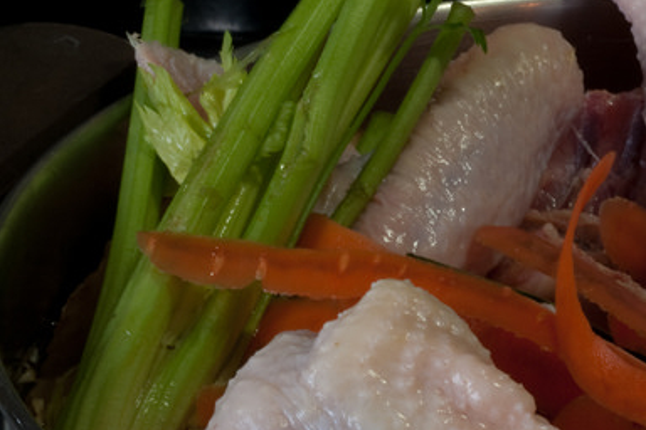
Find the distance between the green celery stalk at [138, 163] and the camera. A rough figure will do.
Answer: 53 cm.
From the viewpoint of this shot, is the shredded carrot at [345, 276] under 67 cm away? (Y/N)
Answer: Y.
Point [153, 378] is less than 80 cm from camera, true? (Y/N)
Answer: Y.
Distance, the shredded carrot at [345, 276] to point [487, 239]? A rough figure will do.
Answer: 7 cm.
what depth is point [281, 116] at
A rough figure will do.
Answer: 52 cm.
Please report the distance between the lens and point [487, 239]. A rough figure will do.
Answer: 54 cm.
